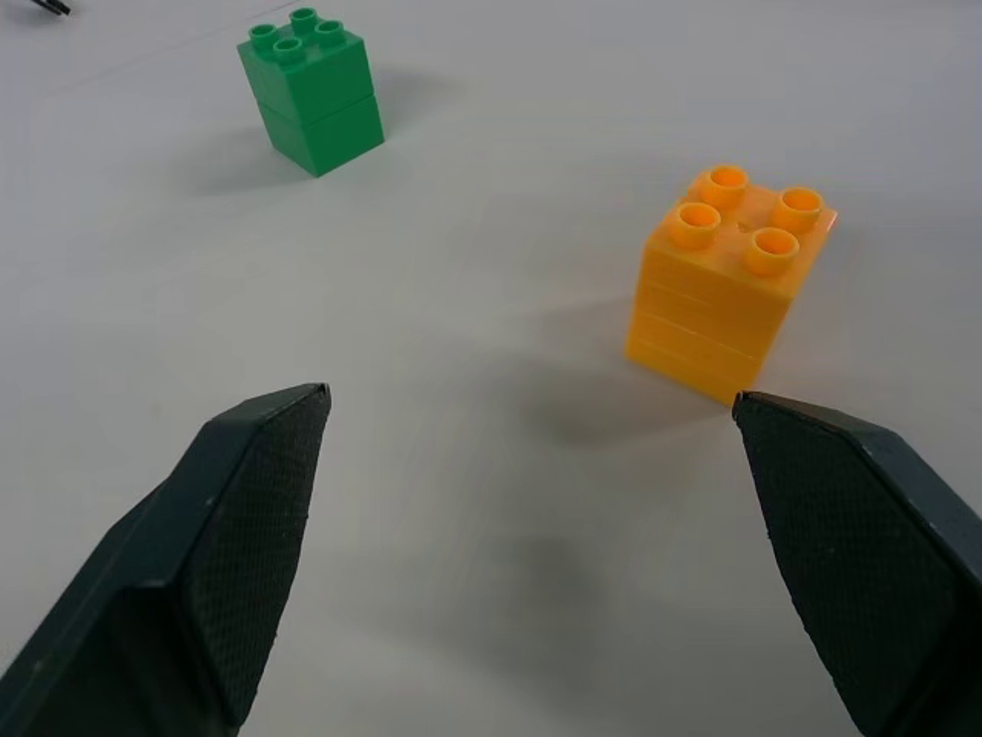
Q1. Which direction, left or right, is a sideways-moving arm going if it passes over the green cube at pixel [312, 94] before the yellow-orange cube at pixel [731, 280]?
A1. Right.

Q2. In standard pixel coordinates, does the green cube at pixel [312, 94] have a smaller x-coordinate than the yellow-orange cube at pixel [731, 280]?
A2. Yes.

